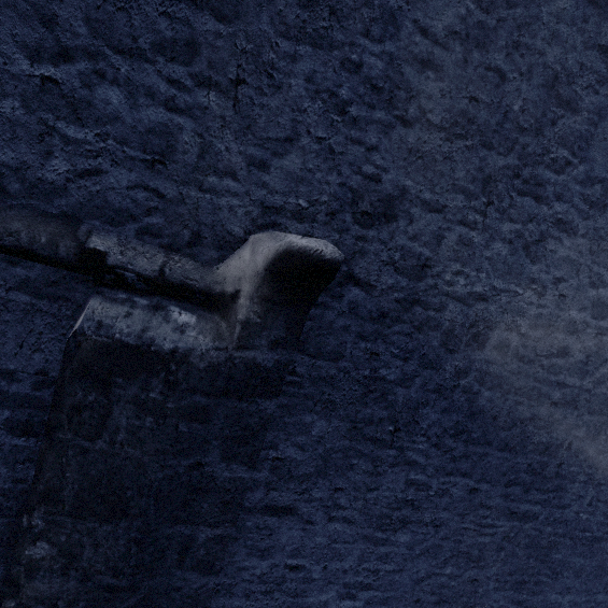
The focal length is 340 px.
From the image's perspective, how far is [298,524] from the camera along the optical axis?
2722 millimetres

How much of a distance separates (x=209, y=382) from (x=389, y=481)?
1839 mm

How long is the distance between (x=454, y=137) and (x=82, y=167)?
2343 millimetres

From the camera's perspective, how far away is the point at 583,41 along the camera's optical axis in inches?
99.1

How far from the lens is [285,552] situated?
2744 mm

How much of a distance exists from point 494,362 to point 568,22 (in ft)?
8.15

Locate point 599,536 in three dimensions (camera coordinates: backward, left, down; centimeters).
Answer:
(-370, -317, 250)

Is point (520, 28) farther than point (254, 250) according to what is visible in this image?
Yes

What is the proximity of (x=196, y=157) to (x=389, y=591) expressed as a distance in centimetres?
390

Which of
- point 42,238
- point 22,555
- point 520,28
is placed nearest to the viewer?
point 42,238

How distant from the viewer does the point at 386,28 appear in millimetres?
2158

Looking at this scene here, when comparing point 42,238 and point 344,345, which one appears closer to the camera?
point 42,238

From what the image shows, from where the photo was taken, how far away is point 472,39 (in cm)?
231

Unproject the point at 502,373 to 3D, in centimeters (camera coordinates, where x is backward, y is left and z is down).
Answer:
(-294, -168, 60)

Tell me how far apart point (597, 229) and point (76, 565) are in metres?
4.44

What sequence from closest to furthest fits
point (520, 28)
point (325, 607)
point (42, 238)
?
1. point (42, 238)
2. point (520, 28)
3. point (325, 607)

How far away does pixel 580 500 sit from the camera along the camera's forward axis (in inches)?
139

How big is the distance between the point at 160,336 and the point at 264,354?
0.60m

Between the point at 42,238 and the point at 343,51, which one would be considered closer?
the point at 42,238

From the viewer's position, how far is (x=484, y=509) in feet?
10.5

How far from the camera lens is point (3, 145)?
176 cm

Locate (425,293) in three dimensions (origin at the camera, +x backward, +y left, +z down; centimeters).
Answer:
(-260, -91, -8)

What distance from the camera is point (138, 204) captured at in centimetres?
200
